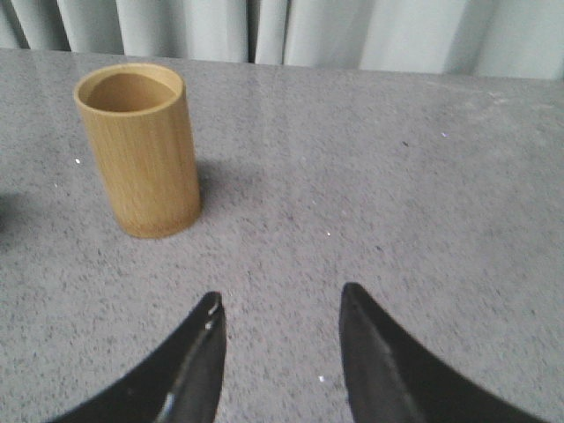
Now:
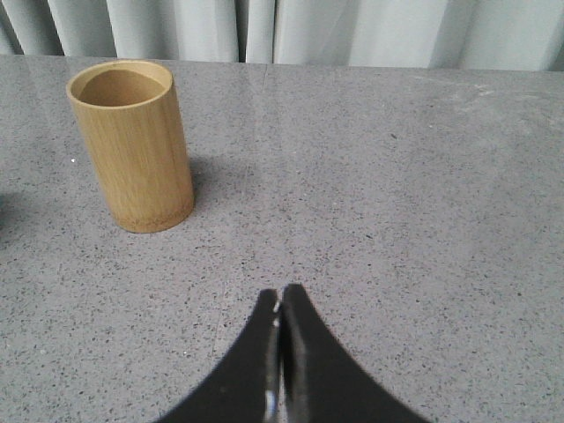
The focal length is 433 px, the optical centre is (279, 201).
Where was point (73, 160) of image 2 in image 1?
[78, 161]
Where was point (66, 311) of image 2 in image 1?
[67, 318]
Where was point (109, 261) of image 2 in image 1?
[112, 267]
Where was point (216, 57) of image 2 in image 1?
[225, 57]
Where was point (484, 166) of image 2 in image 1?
[497, 178]
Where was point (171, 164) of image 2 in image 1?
[178, 170]
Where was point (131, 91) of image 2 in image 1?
[140, 96]
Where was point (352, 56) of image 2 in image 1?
[364, 59]
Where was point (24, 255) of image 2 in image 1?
[25, 258]
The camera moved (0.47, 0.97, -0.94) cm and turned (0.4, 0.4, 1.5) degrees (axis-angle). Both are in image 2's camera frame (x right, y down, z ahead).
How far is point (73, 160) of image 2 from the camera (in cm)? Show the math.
Same point in image 1: (78, 161)
Lens distortion: small
Without the rotation = (78, 161) rotated by (-0.4, -0.4, -1.5) degrees = (73, 169)
Disparity in y = 169 - 160 = 9 px, too small to triangulate
Estimated depth ≈ 47.3 cm
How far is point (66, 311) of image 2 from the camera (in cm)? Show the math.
Same point in image 1: (67, 318)
Lens distortion: small
Without the rotation = (67, 318) rotated by (-0.4, -0.4, -1.5) degrees = (66, 327)
Disparity in y = 327 - 311 = 16 px
Pixels from centre = 327 - 201 = 126 px
Depth = (focal length · move down - pixels from centre · move ahead) / disparity = (433 · 0.97 - 126 · (-0.94)) / 16 = (420.01 - (-118.44)) / 16 = 538.45 / 16 = 33.7 cm
